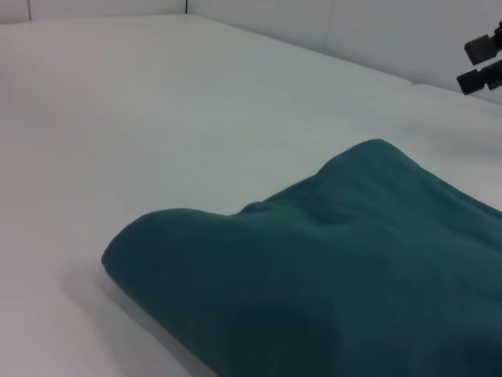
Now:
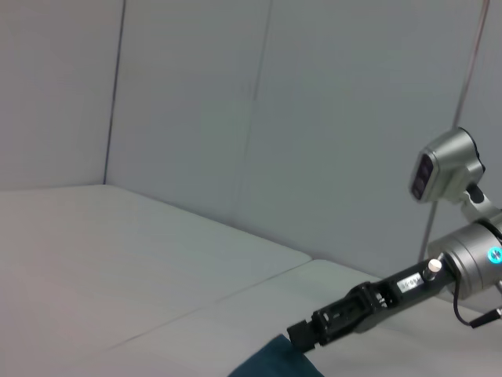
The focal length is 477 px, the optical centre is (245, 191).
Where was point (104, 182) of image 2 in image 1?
[186, 11]
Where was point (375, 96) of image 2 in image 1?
out of view
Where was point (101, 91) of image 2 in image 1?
out of view
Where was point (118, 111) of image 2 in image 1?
out of view
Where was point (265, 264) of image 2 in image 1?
[359, 86]
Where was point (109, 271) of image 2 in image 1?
[196, 86]
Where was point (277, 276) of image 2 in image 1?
[373, 97]
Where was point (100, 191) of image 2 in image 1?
[182, 19]
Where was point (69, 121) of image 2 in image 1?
out of view
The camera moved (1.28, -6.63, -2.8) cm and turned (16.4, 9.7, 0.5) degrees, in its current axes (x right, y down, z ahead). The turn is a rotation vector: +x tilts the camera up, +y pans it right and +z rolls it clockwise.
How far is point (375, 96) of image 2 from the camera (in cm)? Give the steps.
Match in image 1: out of view, so can't triangulate
Estimated depth ~ 80.8 cm
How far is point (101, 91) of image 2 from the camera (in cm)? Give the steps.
Match in image 1: out of view, so can't triangulate
Estimated depth ~ 111.5 cm
